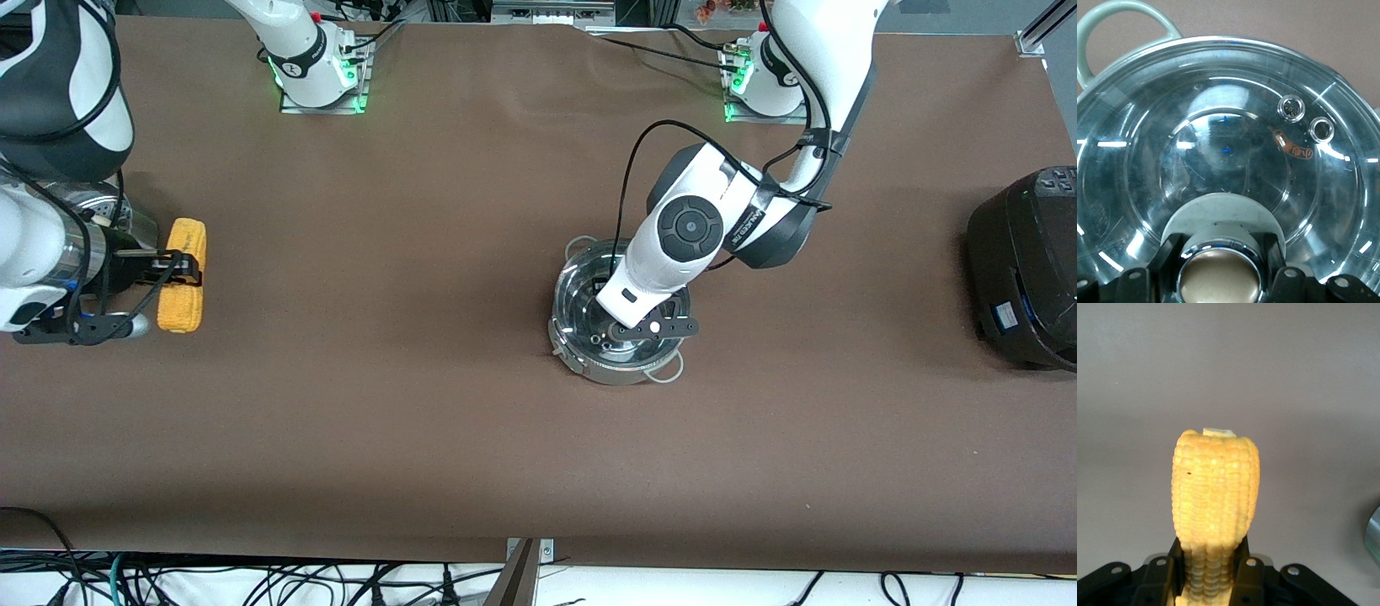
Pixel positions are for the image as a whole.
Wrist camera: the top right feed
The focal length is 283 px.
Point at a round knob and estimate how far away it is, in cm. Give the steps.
Location: (1219, 278)
Endpoints: (1178, 280), (1260, 280)
Size in pixels = 1260 - 1178 = 82 px
Real size ≈ 3.8 cm
Distance = focal length · real size / size in pixels = 283 · 3.8 / 82 = 13.1 cm
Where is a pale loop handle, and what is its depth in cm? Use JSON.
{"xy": [1113, 30], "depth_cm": 28.6}
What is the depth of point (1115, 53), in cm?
29.0
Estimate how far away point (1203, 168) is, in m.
0.276
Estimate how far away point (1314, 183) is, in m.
0.230
